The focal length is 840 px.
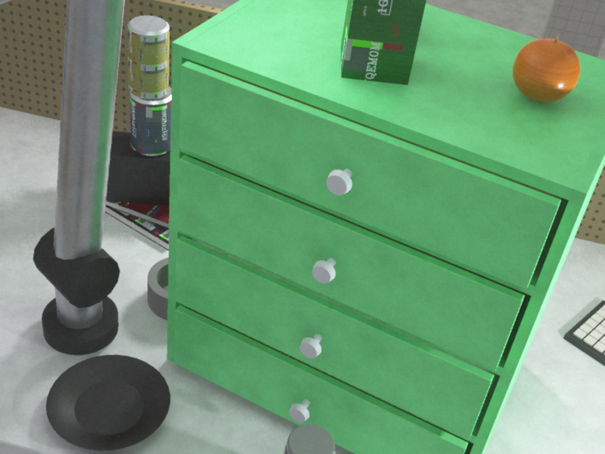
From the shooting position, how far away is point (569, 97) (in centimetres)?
94.4

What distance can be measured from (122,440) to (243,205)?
378 mm

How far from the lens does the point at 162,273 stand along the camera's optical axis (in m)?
1.361

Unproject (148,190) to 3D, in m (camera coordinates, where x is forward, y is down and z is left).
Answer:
(1.489, -0.065, 0.273)

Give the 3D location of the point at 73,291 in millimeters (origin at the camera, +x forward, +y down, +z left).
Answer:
(1166, 90, 318)

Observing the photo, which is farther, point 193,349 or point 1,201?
point 1,201

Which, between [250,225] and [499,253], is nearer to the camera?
[499,253]

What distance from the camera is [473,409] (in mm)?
1001

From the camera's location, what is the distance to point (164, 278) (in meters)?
1.373

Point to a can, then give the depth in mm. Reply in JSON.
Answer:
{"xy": [150, 125], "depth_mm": 1409}

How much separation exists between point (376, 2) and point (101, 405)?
2.229ft

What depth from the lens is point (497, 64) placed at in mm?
989

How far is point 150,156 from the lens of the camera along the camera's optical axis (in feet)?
4.765

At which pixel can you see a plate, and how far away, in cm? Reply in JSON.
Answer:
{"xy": [108, 402], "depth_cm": 118.7}

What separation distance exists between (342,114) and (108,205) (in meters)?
0.743

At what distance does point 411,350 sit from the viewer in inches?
39.34

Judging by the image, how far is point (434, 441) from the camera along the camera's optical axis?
106.3 cm

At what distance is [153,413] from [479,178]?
599mm

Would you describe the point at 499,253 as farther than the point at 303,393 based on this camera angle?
No
